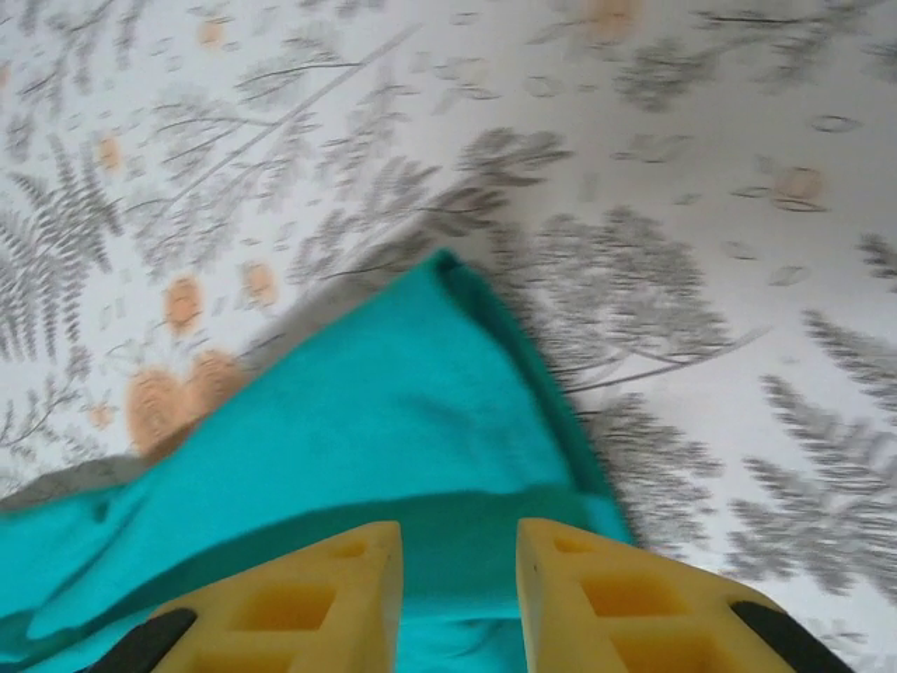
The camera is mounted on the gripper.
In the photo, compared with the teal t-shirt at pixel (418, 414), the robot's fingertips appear lower.
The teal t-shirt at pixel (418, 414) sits 6.8 centimeters from the gripper's fingertips.
